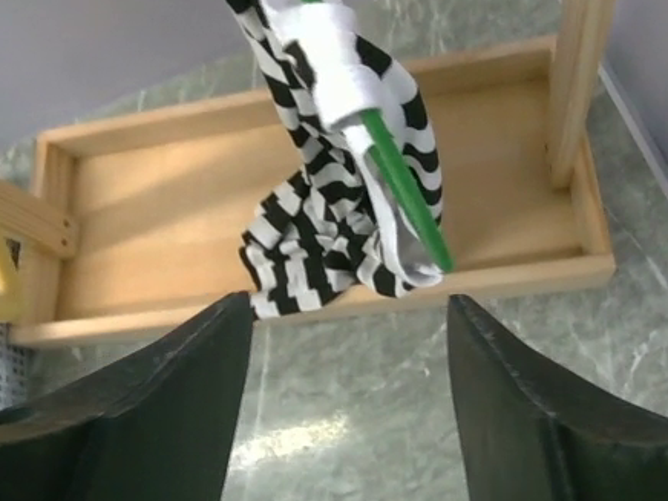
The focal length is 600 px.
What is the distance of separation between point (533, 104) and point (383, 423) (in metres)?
0.34

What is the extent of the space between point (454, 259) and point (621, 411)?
48.8 cm

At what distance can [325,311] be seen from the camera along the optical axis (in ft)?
1.90

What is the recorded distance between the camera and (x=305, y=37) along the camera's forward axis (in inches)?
6.86

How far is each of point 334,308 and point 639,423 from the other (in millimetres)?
506

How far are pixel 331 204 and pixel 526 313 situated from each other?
0.20m

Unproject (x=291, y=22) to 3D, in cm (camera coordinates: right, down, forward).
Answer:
(-1.2, -6.7, 17.6)

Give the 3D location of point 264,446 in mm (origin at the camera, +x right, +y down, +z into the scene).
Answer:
(-63, 180, 561)

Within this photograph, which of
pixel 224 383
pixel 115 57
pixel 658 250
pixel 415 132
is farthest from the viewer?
pixel 115 57

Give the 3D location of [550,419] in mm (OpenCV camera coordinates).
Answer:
(27, 21, 73)

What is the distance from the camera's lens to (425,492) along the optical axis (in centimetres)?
51.2

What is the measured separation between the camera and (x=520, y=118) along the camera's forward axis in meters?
0.59

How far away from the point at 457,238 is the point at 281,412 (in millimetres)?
232

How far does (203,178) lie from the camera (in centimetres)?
66.2

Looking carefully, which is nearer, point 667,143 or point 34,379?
point 667,143

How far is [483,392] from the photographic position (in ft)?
0.32

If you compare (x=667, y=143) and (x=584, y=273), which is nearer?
(x=584, y=273)

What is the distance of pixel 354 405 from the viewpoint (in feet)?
1.81

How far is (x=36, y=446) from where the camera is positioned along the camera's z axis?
0.182ft

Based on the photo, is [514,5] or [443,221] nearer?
[443,221]

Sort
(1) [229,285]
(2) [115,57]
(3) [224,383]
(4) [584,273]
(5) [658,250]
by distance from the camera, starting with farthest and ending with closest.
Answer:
(2) [115,57] > (1) [229,285] > (5) [658,250] > (4) [584,273] > (3) [224,383]

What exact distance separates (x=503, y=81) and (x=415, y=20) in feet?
0.43

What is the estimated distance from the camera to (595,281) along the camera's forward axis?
0.50 m
